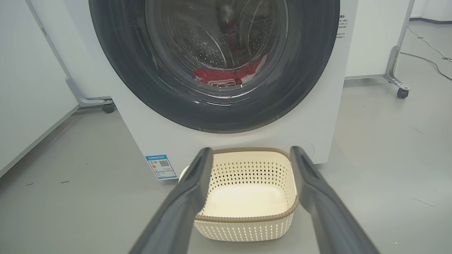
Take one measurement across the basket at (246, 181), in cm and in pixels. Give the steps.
True span ~ 24.5 cm
Edges: (246, 148), (246, 241)
Span in pixels = 241 - 148 = 93 px
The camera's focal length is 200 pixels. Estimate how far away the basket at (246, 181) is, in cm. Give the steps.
Depth = focal length * true span / span in pixels = 200 * 24.5 / 93 = 52.7 cm
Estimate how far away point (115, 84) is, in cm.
47.4
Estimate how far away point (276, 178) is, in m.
0.613
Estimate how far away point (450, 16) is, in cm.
227.6
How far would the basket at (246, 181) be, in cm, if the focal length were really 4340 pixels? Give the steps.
Depth = focal length * true span / span in pixels = 4340 * 24.5 / 93 = 1143.3 cm
